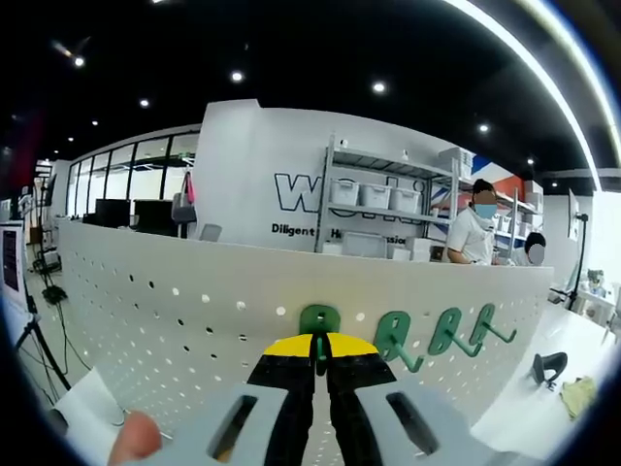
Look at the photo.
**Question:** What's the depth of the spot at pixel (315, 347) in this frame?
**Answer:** 102 millimetres

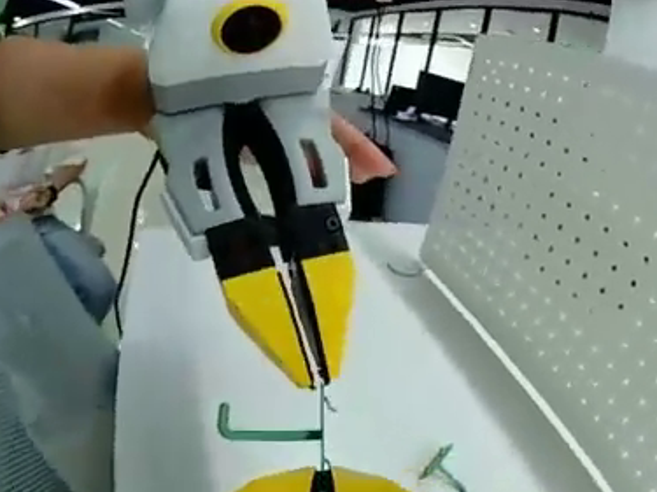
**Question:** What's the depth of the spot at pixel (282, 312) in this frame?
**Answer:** 129 millimetres

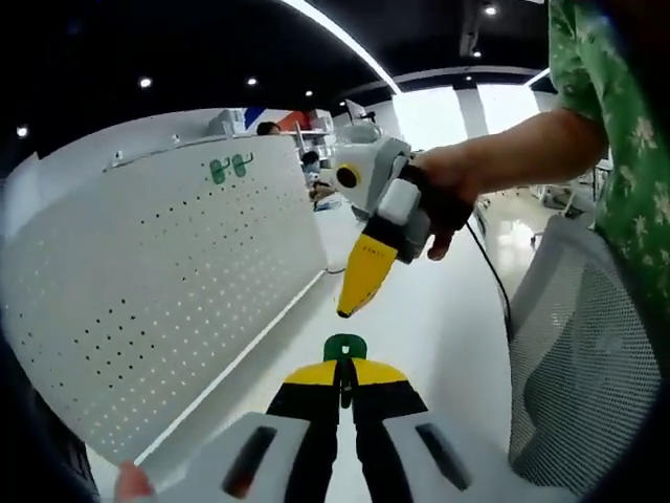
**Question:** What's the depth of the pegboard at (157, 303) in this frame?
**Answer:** 224 millimetres

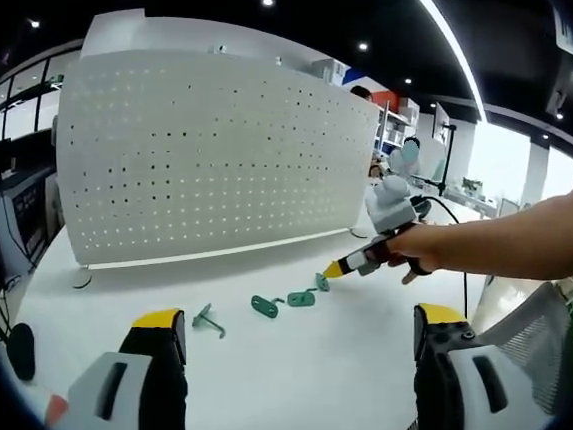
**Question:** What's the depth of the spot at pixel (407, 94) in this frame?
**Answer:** 3919 millimetres

